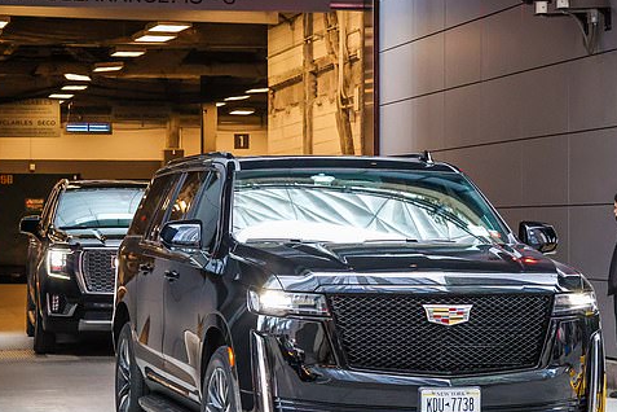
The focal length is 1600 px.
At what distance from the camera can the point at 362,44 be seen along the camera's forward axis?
76.6 ft

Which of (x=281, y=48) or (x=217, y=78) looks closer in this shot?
(x=281, y=48)

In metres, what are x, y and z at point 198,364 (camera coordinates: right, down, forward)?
(-0.64, 0.92, 9.26)

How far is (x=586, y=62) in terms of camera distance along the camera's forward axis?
52.4ft

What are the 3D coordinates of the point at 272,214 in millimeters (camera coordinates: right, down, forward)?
(-217, 50, 9578)

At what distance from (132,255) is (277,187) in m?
2.13

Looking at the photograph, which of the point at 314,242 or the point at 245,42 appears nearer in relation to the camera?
the point at 314,242

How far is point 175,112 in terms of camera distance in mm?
45783

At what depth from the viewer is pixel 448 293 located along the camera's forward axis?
27.2 ft

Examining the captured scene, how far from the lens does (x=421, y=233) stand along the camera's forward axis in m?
9.59

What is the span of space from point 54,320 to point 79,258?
30.7 inches

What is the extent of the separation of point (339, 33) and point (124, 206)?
5.86 m

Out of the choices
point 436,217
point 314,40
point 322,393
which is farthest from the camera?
point 314,40

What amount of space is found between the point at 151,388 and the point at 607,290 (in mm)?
5501

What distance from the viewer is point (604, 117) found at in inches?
613

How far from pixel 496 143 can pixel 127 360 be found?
800cm

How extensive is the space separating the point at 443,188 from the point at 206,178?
1.53 meters

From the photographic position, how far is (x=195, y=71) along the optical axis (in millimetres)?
37749

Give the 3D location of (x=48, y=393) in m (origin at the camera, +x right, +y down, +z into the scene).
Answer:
(-2.42, 1.74, 14.87)

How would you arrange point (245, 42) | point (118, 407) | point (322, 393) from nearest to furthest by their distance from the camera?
point (322, 393)
point (118, 407)
point (245, 42)

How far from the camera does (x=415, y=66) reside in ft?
70.4

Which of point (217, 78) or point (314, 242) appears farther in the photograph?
point (217, 78)

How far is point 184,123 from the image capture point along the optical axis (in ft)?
154
